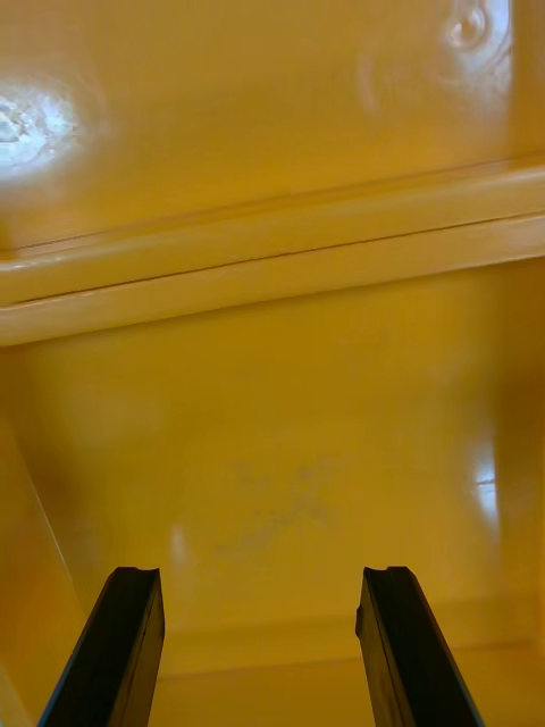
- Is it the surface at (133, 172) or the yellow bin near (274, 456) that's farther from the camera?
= yellow bin near (274, 456)
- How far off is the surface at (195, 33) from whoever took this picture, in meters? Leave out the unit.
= 0.193
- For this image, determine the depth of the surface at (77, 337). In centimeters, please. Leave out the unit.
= 24.0
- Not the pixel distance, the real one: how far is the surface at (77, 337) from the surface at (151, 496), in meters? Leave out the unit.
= 0.105
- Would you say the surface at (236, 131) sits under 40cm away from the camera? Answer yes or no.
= Yes
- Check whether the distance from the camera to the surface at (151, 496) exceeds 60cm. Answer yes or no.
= No
